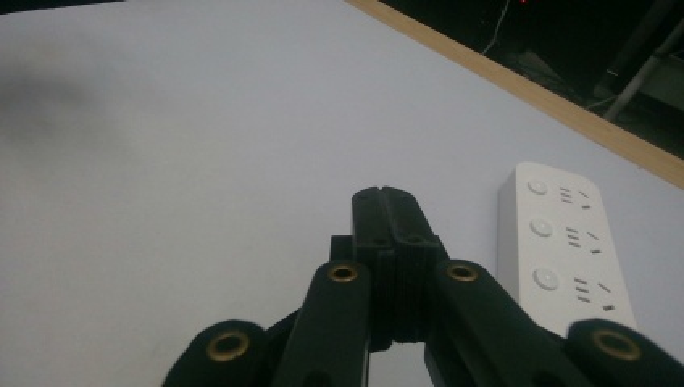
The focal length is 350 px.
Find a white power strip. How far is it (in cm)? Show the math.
Position in the image: (558, 273)
Edge pixels: (498, 267), (610, 237)
Apparent span = √((610 - 498)² + (267 - 237)²) = 116 px
Actual span ≈ 7.9 cm
Distance = focal length × actual span / apparent span = 350 × 7.9 / 116 = 23.8 cm
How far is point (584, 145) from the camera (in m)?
0.362
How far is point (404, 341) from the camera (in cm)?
7.9
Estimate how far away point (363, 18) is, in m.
0.540
